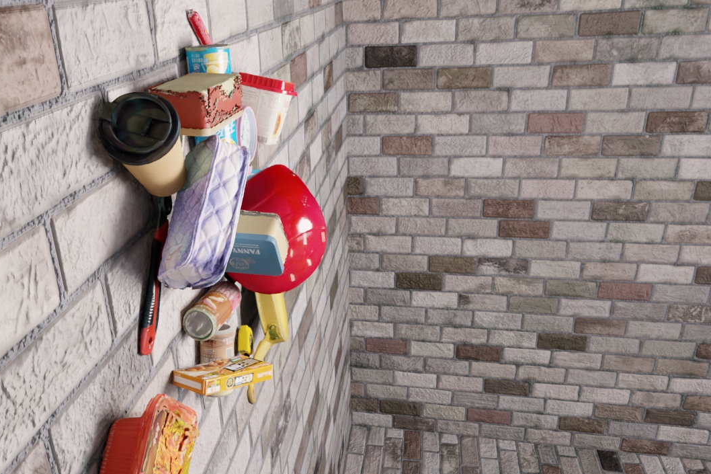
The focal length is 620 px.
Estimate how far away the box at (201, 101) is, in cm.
84.6
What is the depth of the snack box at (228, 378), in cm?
97.5
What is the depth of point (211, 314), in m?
1.00
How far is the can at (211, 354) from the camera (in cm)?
105.7
